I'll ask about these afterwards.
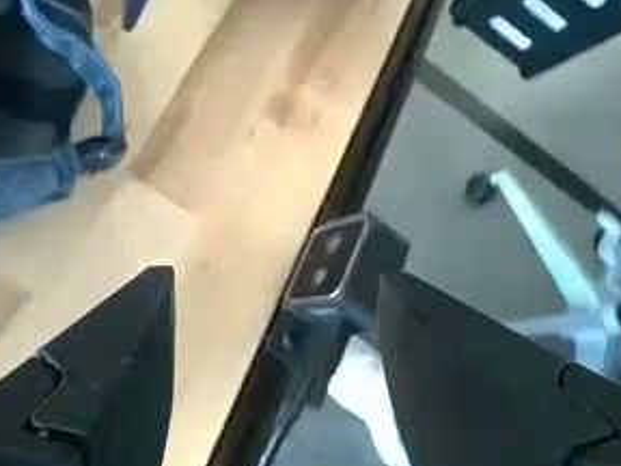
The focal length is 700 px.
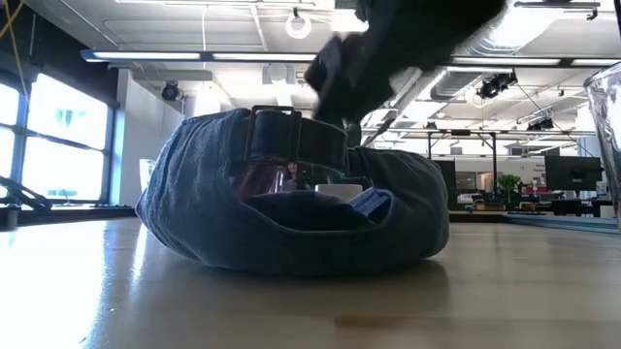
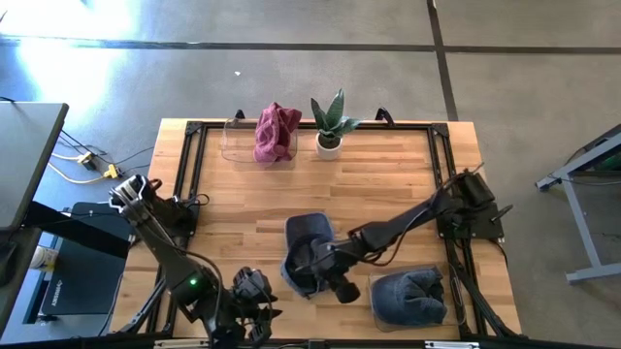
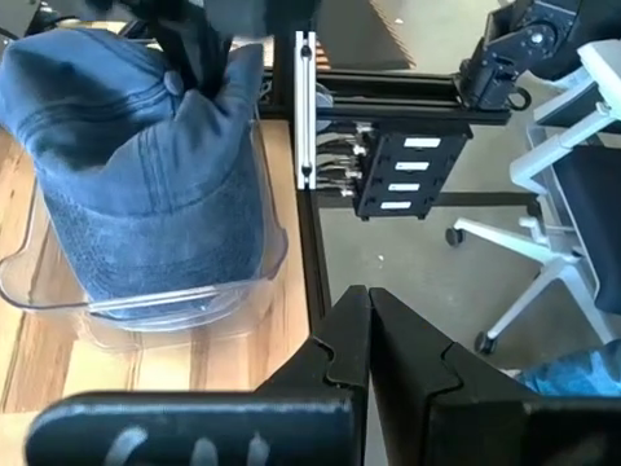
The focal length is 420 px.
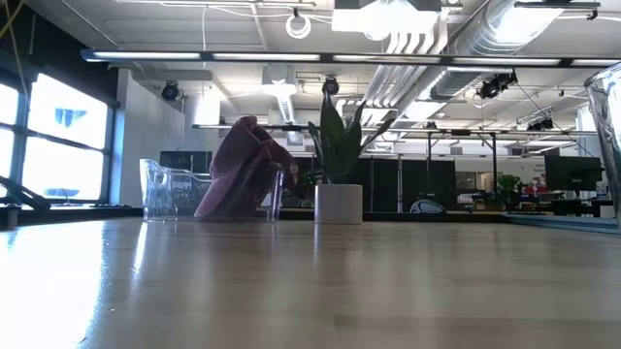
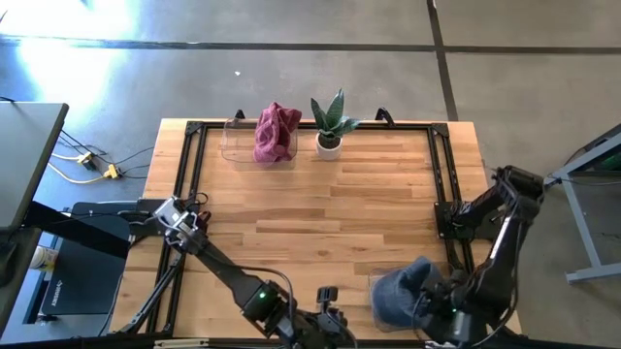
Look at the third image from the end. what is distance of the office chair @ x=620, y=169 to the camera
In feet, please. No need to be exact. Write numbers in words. three feet
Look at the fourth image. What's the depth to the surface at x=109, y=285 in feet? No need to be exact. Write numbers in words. one foot
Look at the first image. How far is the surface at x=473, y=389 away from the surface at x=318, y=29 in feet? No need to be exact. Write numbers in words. one foot
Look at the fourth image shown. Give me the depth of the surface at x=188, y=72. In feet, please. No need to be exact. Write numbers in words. one foot
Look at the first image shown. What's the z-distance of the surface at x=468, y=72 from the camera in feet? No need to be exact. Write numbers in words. six feet
